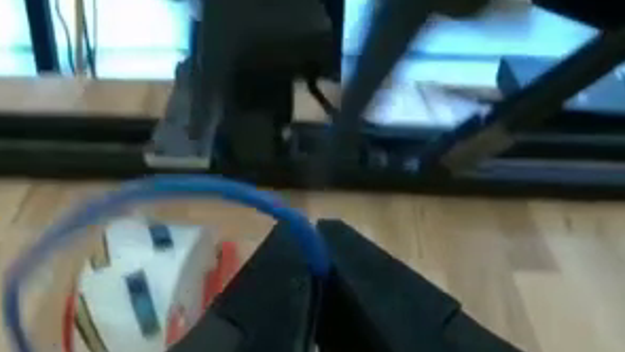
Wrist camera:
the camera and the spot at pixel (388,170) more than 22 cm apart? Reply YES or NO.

YES

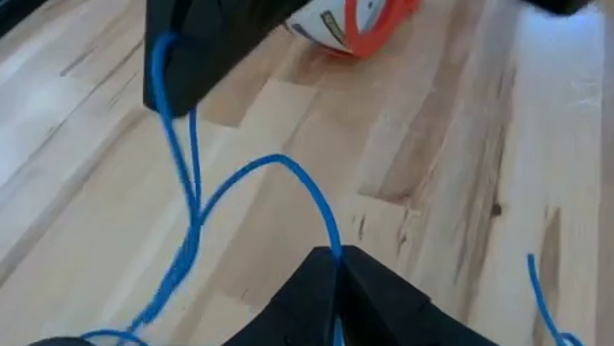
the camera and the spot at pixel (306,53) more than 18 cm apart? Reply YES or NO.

YES

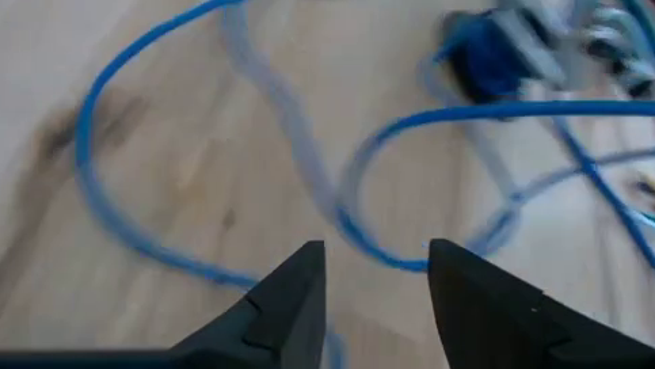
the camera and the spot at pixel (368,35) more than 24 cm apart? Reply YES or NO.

NO

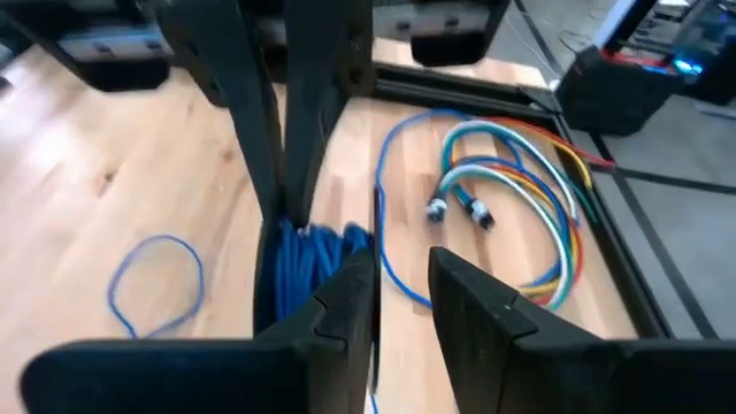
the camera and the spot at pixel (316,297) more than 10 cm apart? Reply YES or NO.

NO

